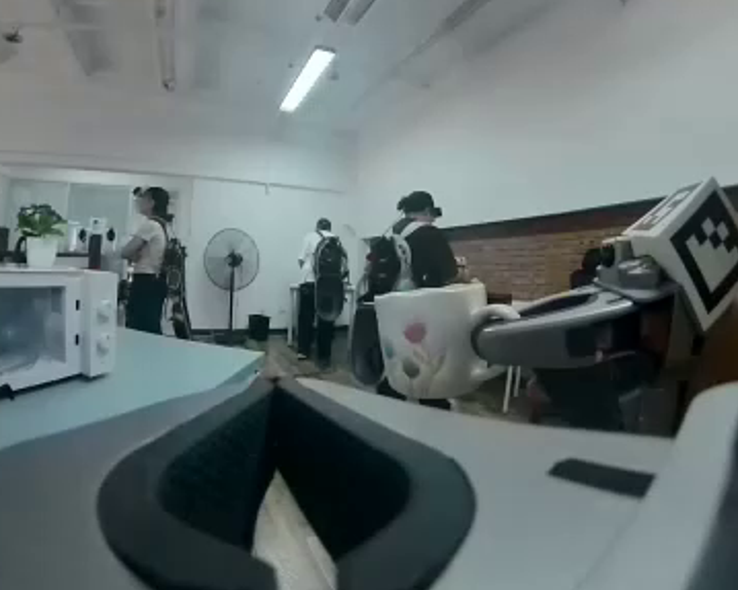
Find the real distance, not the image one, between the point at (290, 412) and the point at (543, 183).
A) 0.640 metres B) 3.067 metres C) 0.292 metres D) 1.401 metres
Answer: B) 3.067 metres
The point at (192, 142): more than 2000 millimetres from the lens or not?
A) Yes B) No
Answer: A) Yes
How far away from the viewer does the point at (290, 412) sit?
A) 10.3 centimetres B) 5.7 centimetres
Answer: A) 10.3 centimetres
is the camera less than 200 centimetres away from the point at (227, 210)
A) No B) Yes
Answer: A) No
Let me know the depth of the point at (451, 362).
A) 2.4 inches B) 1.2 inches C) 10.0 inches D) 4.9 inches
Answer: C) 10.0 inches
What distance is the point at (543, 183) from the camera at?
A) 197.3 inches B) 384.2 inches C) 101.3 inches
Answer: C) 101.3 inches
